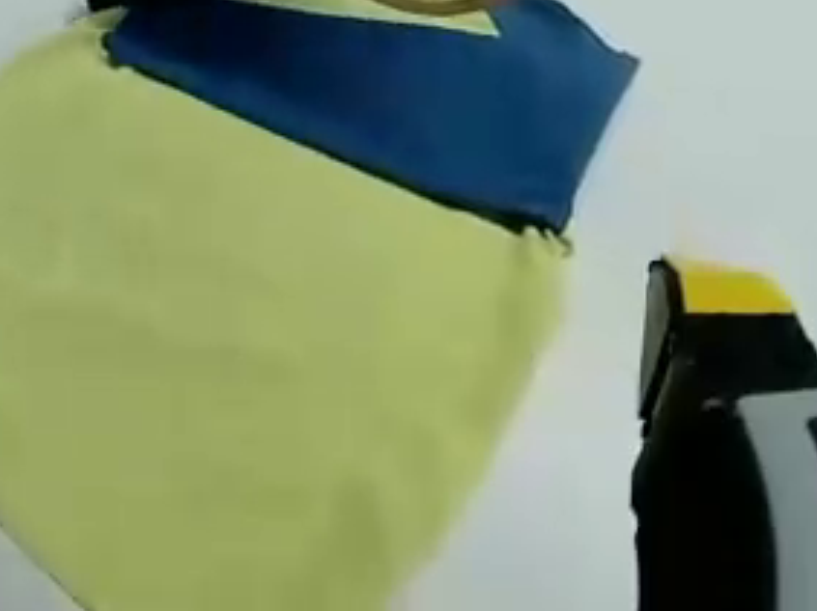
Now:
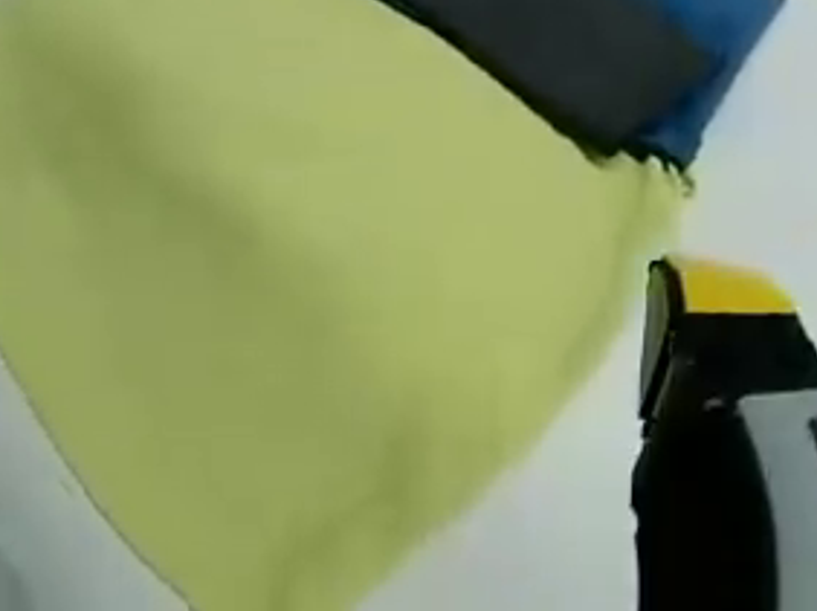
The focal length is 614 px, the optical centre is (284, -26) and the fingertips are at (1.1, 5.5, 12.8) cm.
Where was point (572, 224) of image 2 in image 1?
[463, 297]
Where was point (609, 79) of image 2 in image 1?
[480, 163]
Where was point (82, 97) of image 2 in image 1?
out of view
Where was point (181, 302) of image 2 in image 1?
[122, 411]
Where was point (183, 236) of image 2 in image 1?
[114, 353]
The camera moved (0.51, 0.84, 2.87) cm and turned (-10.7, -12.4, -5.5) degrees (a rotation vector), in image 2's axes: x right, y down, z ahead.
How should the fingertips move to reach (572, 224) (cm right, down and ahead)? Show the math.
In image 1: (463, 297)
Lens distortion: too large to triangulate
Depth by eye ≈ 19.8 cm
Right of the camera ≈ 10.8 cm
Down from the camera ≈ 9.4 cm
From the fingertips = (right, down, depth) - fingertips = (10.8, 9.4, 19.8) - (1.1, 5.5, 12.8) = (9.7, 3.9, 7.0) cm
Between the fingers? no
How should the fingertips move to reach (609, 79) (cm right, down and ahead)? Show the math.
In image 1: (480, 163)
Lens distortion: too large to triangulate
Depth by eye ≈ 24.1 cm
Right of the camera ≈ 14.4 cm
Down from the camera ≈ 4.6 cm
From the fingertips = (right, down, depth) - fingertips = (14.4, 4.6, 24.1) - (1.1, 5.5, 12.8) = (13.3, -0.9, 11.3) cm
Between the fingers? no
